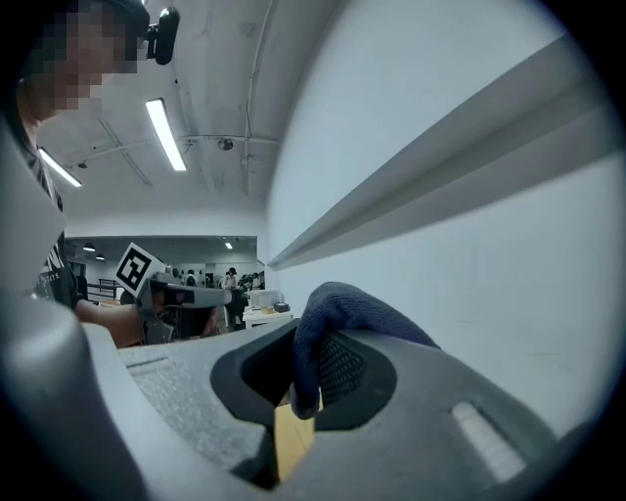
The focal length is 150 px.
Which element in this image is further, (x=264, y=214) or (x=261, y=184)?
(x=264, y=214)

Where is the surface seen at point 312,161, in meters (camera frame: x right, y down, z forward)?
(0.017, -0.480, 0.758)

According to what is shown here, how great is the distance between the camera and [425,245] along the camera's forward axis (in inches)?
14.97

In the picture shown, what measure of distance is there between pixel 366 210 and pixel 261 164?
92.25 inches

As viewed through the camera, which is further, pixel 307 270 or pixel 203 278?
pixel 203 278

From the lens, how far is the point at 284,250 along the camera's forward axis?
1.473 metres

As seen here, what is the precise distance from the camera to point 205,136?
1.469 m

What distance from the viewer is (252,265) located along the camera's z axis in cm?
446.0

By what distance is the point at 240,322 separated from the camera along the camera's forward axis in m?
2.283

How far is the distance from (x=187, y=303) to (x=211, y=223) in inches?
127.71

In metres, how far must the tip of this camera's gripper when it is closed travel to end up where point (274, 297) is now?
2.122

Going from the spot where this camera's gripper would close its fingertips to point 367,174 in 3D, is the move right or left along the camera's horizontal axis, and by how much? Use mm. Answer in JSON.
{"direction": "right", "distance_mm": 174}

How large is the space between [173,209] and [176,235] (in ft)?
1.917

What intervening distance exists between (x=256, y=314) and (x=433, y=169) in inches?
79.11

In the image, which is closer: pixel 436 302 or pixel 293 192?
pixel 436 302

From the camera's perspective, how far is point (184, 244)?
3.756 meters

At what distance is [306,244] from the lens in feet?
4.098

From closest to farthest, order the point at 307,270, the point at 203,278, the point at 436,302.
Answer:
1. the point at 436,302
2. the point at 307,270
3. the point at 203,278

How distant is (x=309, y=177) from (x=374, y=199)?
426 millimetres

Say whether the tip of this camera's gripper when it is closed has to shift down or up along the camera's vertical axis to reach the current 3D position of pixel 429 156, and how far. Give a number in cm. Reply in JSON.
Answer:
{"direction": "up", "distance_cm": 28.9}

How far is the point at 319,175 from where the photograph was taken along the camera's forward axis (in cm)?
68.4

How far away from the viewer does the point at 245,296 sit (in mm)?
2281

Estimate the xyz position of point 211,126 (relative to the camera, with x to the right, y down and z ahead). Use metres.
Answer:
(-1.391, -1.724, 1.511)

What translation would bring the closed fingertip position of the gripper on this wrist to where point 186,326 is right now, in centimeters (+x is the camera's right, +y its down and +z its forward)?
(-19.9, 7.9, 8.0)

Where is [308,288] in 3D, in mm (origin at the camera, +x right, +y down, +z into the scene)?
(-9, 353, 1258)

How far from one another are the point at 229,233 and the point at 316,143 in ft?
9.074

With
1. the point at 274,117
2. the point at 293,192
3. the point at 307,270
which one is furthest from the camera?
the point at 274,117
